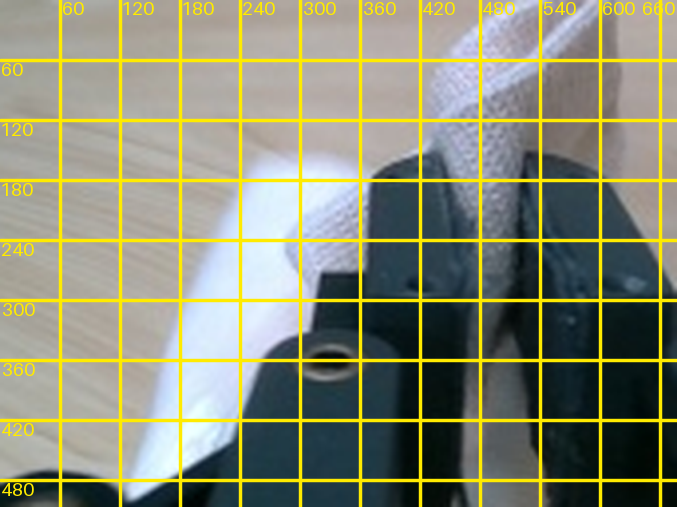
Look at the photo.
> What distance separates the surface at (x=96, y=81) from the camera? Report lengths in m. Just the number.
0.313
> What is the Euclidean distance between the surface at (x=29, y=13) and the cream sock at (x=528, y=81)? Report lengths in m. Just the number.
0.323
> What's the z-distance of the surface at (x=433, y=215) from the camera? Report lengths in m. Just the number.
0.091
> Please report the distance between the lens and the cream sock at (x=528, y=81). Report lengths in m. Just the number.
0.107
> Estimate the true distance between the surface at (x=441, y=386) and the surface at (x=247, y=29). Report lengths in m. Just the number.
0.223
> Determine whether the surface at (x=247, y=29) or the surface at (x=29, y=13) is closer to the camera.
surface at (x=247, y=29)
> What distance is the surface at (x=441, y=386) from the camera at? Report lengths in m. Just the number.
0.077
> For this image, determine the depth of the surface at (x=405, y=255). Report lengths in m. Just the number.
0.084
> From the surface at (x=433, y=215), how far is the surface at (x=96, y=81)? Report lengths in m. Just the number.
0.249
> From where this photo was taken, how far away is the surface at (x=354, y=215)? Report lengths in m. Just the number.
0.101
